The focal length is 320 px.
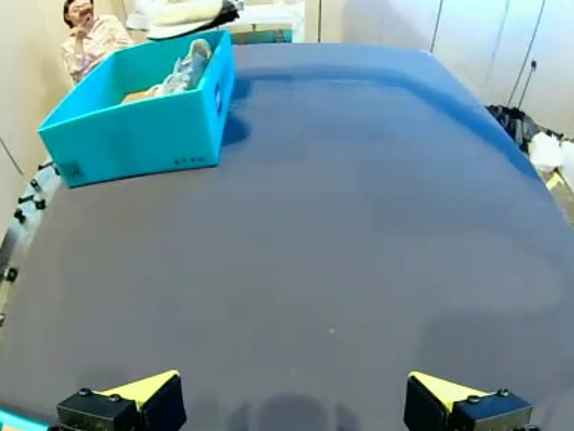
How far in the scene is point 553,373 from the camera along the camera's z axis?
9.90 inches

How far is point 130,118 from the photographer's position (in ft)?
1.349

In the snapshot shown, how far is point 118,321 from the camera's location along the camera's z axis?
323mm

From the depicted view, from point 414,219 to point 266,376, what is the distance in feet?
0.948

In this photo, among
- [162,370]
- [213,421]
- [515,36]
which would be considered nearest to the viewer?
[213,421]

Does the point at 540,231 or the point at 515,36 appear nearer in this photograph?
the point at 540,231

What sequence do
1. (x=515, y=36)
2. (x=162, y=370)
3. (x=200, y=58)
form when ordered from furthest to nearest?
(x=515, y=36)
(x=200, y=58)
(x=162, y=370)

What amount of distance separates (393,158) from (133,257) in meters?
0.435

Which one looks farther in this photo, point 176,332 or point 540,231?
point 540,231

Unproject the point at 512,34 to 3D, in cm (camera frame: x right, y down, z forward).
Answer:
(160.0, -140.7, 157.6)

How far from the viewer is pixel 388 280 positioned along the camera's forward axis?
35.6cm

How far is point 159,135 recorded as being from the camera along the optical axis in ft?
1.454

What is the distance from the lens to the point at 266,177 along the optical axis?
47.9 cm

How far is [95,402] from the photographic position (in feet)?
0.203

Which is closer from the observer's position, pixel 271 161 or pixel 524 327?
pixel 524 327

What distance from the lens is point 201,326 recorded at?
32.2 cm

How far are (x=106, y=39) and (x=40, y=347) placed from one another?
1.915 meters

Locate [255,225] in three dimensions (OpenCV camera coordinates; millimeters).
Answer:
(-42, 13, 416)

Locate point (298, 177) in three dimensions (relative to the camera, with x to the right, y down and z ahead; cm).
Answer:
(1.7, -5.8, 47.8)

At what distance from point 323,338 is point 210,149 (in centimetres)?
32.6

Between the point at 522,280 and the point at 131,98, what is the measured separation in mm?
908

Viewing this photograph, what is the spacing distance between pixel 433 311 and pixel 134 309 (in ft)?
1.167

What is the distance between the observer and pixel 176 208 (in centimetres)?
44.1
